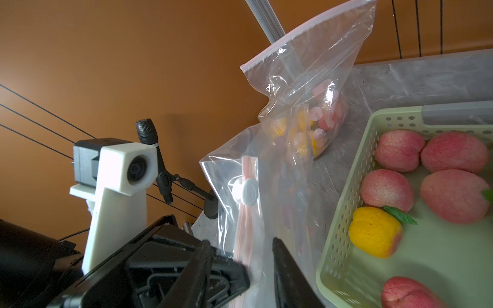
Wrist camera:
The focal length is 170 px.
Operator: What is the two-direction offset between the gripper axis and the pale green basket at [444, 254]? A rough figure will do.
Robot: 27 centimetres to the right and 13 centimetres down.
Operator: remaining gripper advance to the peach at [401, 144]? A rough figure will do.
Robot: 19 centimetres.
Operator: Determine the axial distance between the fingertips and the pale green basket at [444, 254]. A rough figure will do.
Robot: 9 centimetres.
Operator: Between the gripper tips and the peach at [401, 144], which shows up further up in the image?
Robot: The peach at [401, 144].
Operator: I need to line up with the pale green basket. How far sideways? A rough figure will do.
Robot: 27 centimetres to the right.
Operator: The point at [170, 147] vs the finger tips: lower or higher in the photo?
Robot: Higher.
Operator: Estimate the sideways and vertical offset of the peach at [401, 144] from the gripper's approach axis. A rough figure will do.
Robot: 25 centimetres to the right and 3 centimetres down.
